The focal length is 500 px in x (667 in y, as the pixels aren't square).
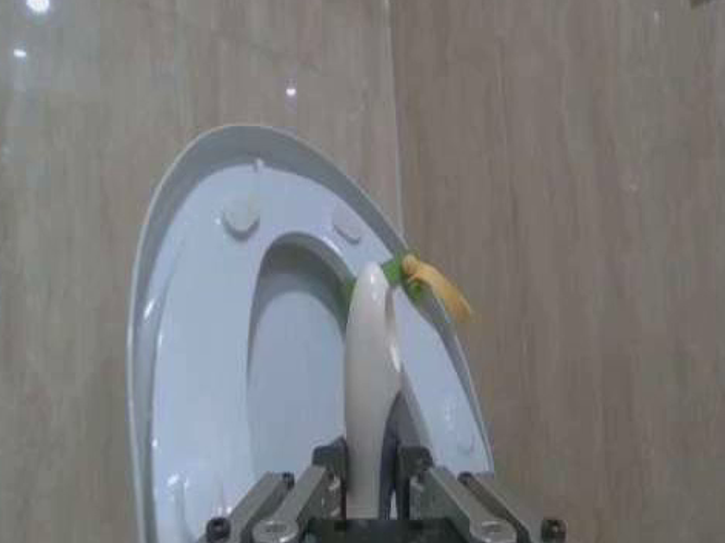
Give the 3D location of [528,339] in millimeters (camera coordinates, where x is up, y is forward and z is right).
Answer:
(-87, 844, 278)

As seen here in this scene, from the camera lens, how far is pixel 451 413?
549 mm

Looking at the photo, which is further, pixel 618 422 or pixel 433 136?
pixel 433 136

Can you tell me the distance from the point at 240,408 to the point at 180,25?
21.77 inches

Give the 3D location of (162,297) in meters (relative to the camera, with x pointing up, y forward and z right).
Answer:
(-0.017, 0.410, -0.167)

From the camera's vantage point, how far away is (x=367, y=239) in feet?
1.912

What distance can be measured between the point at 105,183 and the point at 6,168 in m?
0.112

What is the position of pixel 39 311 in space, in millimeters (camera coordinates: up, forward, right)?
(-37, 593, -393)

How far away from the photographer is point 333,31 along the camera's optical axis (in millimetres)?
994

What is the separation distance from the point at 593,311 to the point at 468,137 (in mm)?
334

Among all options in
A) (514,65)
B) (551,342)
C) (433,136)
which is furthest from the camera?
(433,136)

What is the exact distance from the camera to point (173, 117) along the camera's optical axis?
29.60 inches

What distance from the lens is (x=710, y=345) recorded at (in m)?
0.661

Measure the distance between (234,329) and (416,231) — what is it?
2.109 feet

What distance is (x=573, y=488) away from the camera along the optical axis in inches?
30.62

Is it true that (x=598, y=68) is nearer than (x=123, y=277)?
No

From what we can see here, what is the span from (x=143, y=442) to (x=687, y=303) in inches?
26.94

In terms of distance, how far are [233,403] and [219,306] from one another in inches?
2.73

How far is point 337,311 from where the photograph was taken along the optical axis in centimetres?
56.2

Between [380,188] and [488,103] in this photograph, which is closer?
[488,103]

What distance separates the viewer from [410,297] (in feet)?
1.917

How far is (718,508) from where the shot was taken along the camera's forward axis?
2.113 ft

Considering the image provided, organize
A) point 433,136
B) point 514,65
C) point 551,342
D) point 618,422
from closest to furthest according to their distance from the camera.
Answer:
point 618,422 < point 551,342 < point 514,65 < point 433,136
